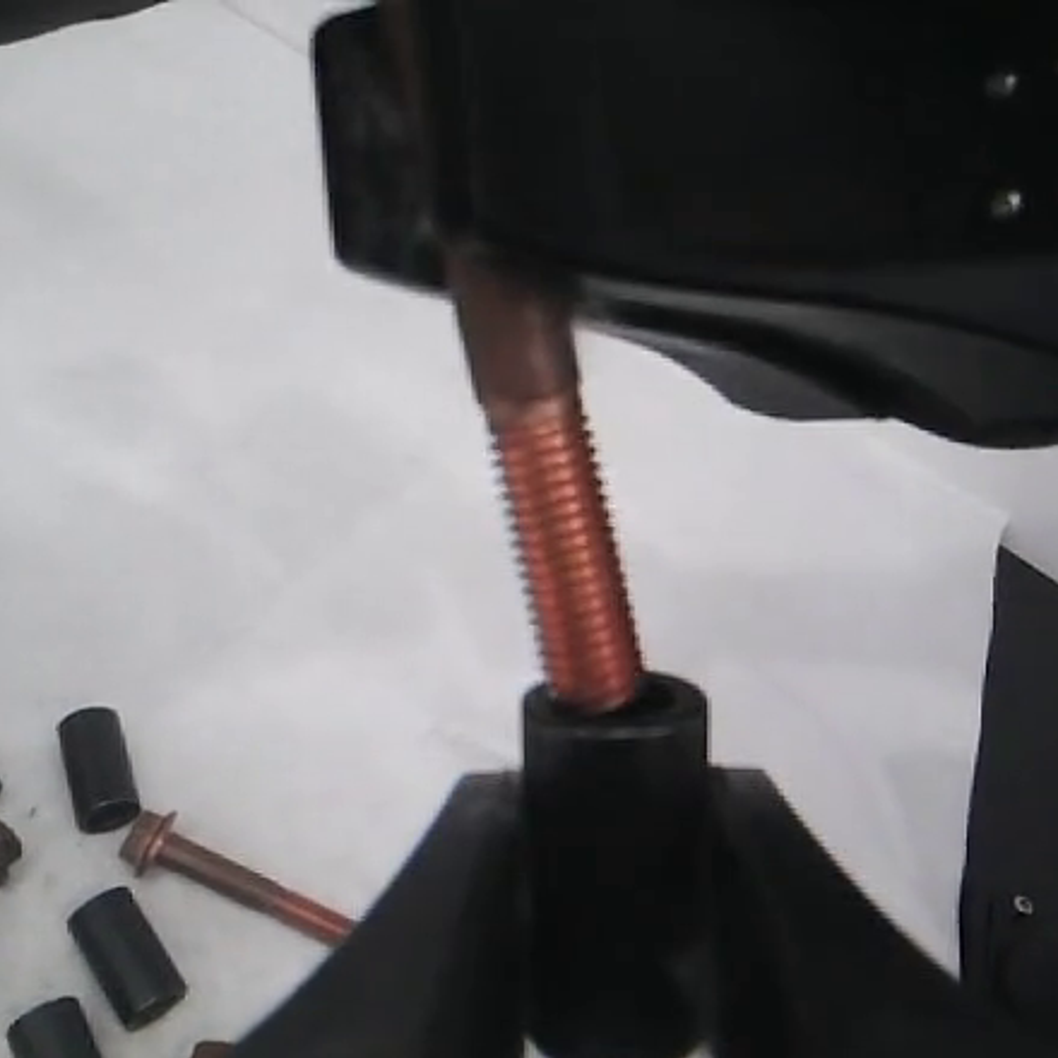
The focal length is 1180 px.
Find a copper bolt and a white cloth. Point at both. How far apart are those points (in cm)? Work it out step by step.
Copper bolt: pixel (150, 847), depth: about 33.6 cm
White cloth: pixel (159, 467), depth: about 44.4 cm
Offset in the image plane: about 11.8 cm
Depth offset = 44.4 - 33.6 = 10.8 cm
Straight-line distance = sqrt(offset in the image plane^2 + depth offset^2) = sqrt(11.8^2 + 10.8^2) = 16.0 cm
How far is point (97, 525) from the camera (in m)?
0.415
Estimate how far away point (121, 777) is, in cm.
34.1
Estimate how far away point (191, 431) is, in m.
0.463
